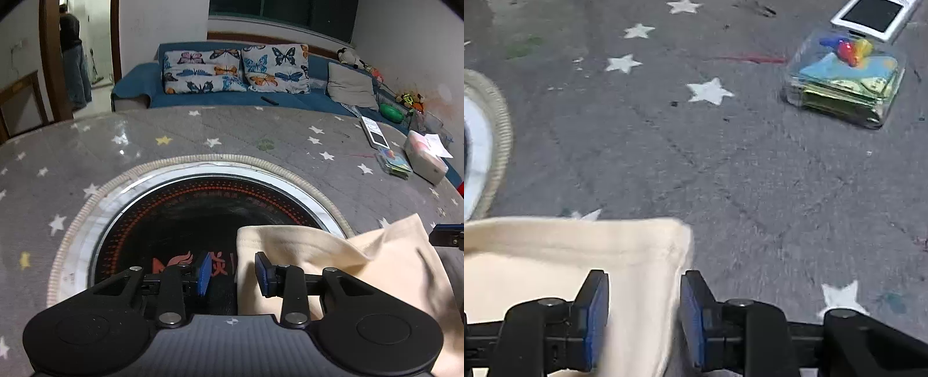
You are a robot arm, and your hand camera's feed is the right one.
> For pixel column 560, row 47 and pixel column 574, row 355, how much farther from the camera is the first? Report lengths in cm.
25.2 cm.
> Is the remote near column 885, row 1 nearer to the camera than pixel column 542, row 267, or the other way round?
Pixel column 542, row 267.
> What is the true 3D distance from the remote near column 885, row 1 to pixel column 574, row 355? Report lengths in cm.
34.6 cm.
> What's the depth of pixel column 611, row 181 in this frame? Report lengths in cm.
24.3 cm.
